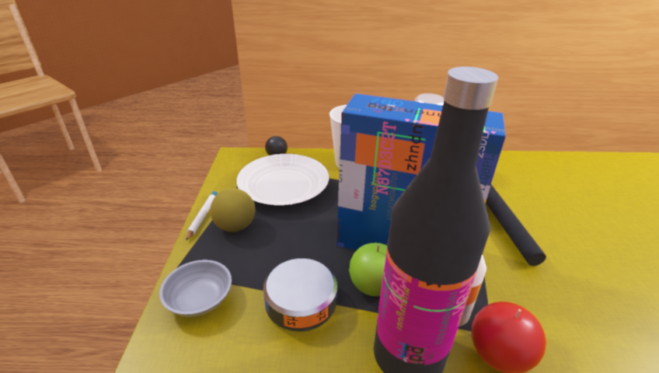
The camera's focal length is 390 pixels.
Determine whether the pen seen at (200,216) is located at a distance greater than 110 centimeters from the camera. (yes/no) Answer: no
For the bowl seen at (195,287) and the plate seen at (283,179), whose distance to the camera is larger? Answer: plate
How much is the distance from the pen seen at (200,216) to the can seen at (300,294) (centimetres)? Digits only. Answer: 23.2
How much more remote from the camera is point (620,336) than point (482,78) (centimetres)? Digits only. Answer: 19.7
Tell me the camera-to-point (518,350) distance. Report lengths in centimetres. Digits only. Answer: 36.0
